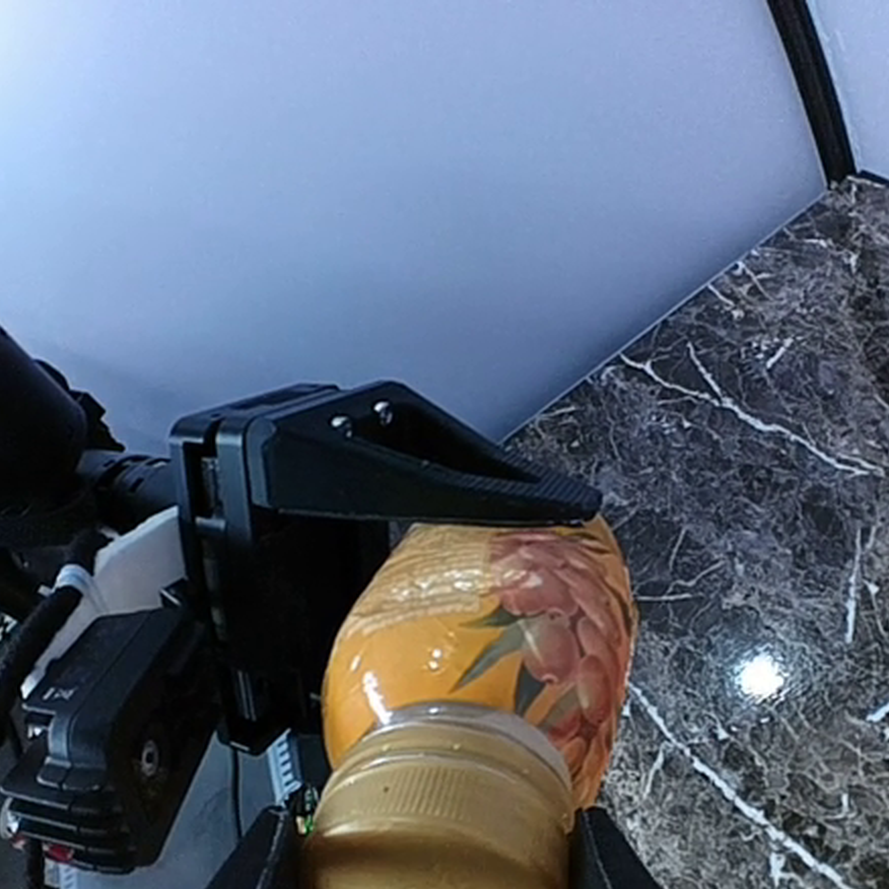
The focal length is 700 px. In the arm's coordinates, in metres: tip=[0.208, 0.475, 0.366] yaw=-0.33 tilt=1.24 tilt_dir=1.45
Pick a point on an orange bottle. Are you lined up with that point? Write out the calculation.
Orange bottle: pixel (475, 680)
Where the gripper would land, going straight down: (433, 842)
Error right in the picture ≈ 0.007 m
Error up in the picture ≈ 0.027 m
Picture right, in the arm's axes = (cos(yaw), sin(yaw)) = (cos(-0.33), sin(-0.33)) = (0.946, -0.324)
Picture up, in the arm's axes = (-sin(yaw), cos(yaw)) = (0.324, 0.946)
Move = error right · picture right + error up · picture up = 0.007 · (0.946, -0.324) + 0.027 · (0.324, 0.946) = (0.015, 0.023) m
Target = tip + move = (0.208, 0.475) + (0.015, 0.023) = (0.223, 0.498) m
Length of the move = √(0.015² + 0.023²) = 0.027 m
Lined up (within 0.02 m)? 0.027 ≥ 0.02, so no
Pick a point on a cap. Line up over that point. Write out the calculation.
Cap: pixel (435, 857)
Where the gripper would land, going straight down: (433, 842)
Error right in the picture ≈ 0.007 m
Error up in the picture ≈ -0.005 m
Picture right, in the arm's axes = (cos(yaw), sin(yaw)) = (cos(-0.33), sin(-0.33)) = (0.946, -0.324)
Picture up, in the arm's axes = (-sin(yaw), cos(yaw)) = (0.324, 0.946)
Move = error right · picture right + error up · picture up = 0.007 · (0.946, -0.324) + (-0.005) · (0.324, 0.946) = (0.005, -0.007) m
Target = tip + move = (0.208, 0.475) + (0.005, -0.007) = (0.213, 0.468) m
Length of the move = √(0.005² + (-0.007)²) = 0.009 m
Already lined up (within 0.02 m)? 0.009 < 0.02, so yes
